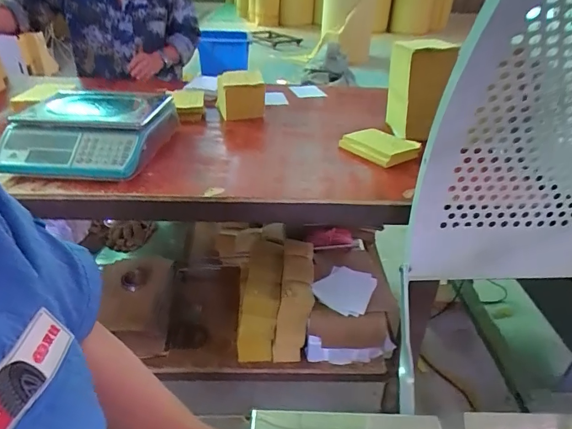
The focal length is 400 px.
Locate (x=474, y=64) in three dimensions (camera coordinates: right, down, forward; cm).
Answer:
(22.2, -17.6, 47.0)

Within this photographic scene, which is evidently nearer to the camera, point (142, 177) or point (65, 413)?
point (65, 413)

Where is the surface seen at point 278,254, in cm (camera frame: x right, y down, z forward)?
(-2.2, 11.4, 113.2)

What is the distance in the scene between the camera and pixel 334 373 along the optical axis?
106.4 centimetres

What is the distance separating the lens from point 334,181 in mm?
904

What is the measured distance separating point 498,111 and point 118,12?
1213 mm

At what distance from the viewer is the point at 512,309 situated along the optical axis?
178.7cm

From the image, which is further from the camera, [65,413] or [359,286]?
[359,286]

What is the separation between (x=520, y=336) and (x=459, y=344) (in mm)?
416

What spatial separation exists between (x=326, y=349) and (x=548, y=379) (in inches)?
37.30

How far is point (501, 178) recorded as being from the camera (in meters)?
0.616

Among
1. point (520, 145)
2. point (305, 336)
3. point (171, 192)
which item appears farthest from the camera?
point (305, 336)

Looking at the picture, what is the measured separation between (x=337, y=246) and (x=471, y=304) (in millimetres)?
716

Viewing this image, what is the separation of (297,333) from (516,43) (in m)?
0.783

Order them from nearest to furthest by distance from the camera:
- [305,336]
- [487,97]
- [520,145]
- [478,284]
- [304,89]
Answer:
[487,97], [520,145], [305,336], [304,89], [478,284]

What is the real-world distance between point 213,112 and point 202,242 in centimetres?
48.4

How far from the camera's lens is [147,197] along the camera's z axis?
2.570 feet

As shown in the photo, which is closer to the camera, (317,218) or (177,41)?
(317,218)

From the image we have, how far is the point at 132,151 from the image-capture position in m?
0.805

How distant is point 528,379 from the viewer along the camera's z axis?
56.88 inches

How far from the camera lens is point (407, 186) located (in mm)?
828

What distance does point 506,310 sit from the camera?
1790 mm

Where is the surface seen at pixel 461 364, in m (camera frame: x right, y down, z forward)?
(0.684, 0.583, 1.556)
